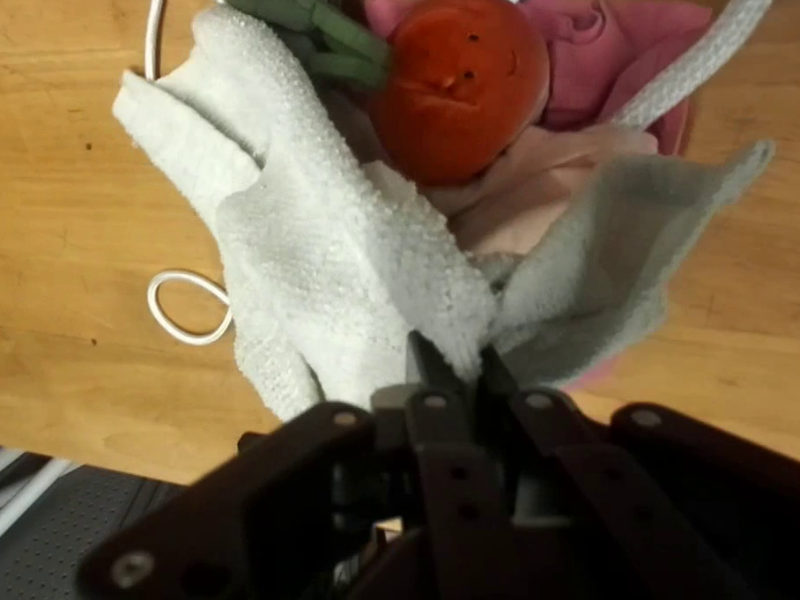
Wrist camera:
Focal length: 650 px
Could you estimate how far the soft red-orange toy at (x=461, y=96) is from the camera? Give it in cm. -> It's about 25.7 cm away.
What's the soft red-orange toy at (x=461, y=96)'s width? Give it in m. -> 0.075 m
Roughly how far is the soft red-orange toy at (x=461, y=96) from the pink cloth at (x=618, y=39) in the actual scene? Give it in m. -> Best guess: 0.080 m.
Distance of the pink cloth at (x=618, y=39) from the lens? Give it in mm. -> Maybe 277 mm.
